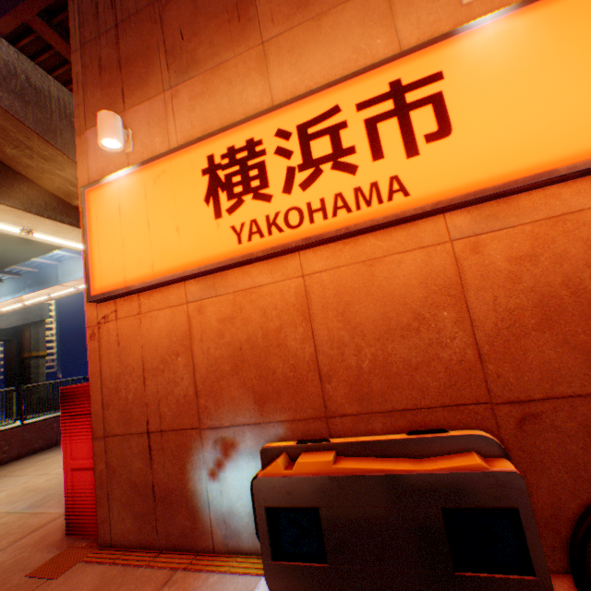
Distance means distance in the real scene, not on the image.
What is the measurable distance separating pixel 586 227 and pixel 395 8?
2.96 meters

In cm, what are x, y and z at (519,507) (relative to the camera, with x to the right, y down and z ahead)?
(145, 137, 191)

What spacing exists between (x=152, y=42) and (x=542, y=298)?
231 inches

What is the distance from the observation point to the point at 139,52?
4367mm

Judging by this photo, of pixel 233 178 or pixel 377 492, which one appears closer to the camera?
pixel 377 492

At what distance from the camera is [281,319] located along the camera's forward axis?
10.7 feet

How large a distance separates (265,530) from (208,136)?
4.10 m

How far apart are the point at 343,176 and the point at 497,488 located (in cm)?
282

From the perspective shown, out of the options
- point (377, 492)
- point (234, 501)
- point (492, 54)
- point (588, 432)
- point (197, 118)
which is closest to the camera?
point (377, 492)

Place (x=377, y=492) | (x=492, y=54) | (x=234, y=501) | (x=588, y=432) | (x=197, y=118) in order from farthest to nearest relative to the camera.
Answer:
(x=197, y=118), (x=234, y=501), (x=492, y=54), (x=588, y=432), (x=377, y=492)

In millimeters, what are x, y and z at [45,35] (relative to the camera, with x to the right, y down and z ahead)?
(-5168, -5378, 6113)

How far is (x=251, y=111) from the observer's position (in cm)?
365

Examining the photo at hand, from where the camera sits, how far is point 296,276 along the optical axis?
3.25 meters

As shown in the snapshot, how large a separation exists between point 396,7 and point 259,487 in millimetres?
4961

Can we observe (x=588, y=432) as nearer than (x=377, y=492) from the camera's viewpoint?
No

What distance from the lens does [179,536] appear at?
11.1 feet

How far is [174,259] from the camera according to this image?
11.7 ft

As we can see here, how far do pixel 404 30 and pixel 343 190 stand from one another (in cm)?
189

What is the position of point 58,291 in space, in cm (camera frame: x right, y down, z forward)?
(-1487, -26, 1855)

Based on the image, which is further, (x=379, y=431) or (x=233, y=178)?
(x=233, y=178)

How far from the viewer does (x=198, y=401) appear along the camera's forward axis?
11.5ft

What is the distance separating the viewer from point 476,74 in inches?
106

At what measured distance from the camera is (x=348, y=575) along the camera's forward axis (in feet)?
7.16
